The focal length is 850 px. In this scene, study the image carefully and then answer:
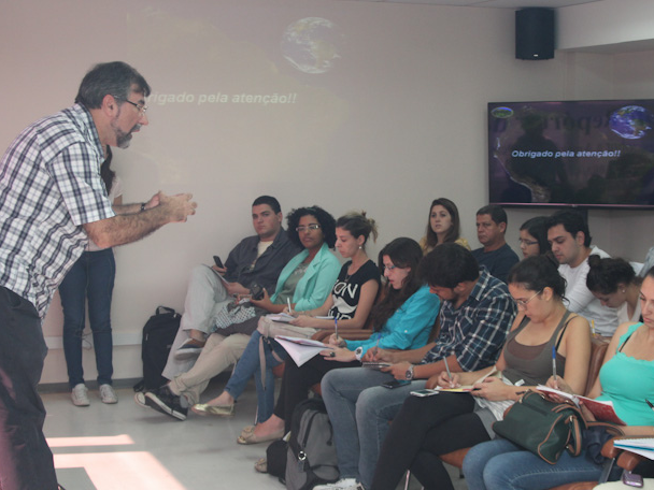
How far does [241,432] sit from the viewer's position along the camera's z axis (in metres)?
5.12

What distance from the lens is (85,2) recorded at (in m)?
6.01

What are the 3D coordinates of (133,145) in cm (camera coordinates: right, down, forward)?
(-140, -72, 618)

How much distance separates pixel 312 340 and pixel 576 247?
167 cm

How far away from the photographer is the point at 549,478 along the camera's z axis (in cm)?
298

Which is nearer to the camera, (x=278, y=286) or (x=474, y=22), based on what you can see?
(x=278, y=286)

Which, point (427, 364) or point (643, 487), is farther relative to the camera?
point (427, 364)

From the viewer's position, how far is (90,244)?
5714mm

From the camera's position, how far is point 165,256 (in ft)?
20.8

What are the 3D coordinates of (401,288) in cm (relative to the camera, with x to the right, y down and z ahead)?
(39, 23, 443)

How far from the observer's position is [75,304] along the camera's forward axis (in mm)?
5900

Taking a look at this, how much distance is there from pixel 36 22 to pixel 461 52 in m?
3.27

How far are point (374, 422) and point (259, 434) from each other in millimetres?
1254

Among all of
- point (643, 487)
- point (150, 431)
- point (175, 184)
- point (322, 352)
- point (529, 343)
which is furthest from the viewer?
point (175, 184)

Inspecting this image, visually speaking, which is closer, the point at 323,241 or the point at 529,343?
the point at 529,343

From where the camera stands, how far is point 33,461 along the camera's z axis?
3.07 meters

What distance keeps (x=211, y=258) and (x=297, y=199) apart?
800 millimetres

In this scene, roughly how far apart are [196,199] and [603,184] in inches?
124

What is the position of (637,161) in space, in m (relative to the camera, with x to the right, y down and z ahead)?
(2.37, -0.64, 6.42)

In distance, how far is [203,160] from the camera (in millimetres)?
6337

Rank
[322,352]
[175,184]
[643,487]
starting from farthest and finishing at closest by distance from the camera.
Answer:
1. [175,184]
2. [322,352]
3. [643,487]

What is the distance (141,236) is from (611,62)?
537 cm

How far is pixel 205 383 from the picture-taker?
5489 millimetres
